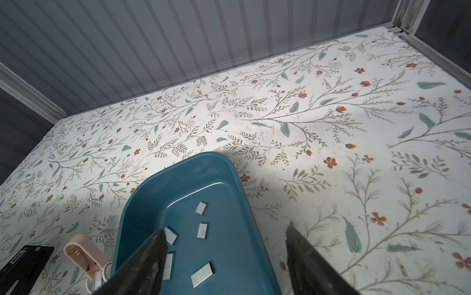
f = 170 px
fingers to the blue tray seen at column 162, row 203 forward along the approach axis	13.8 cm.
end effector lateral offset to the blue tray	10.1 cm left.
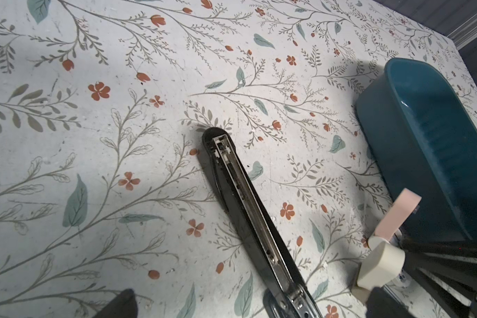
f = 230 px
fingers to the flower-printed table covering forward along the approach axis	15.9 cm.
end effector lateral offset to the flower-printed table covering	14.3 cm left.
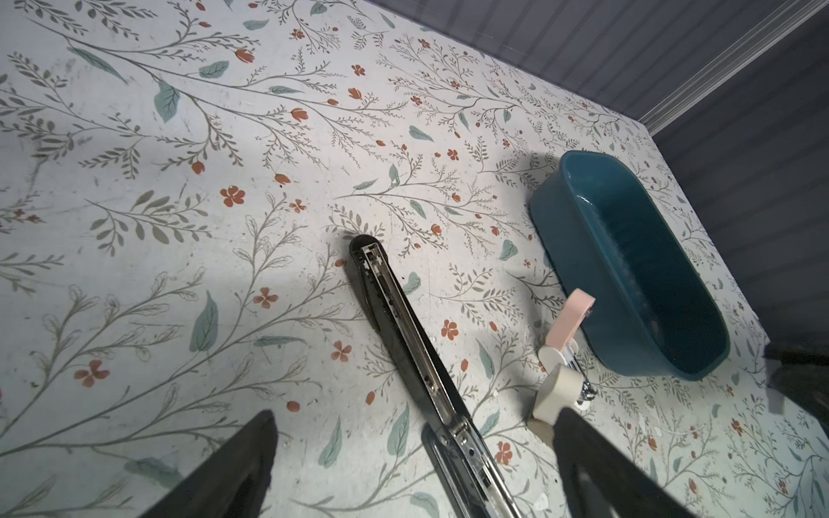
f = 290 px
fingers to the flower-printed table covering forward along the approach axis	19.1 cm.
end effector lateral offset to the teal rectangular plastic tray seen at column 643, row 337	20.6 cm right.
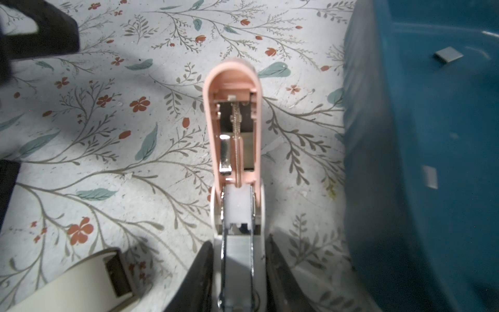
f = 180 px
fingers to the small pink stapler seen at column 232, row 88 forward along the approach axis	0.9 cm.
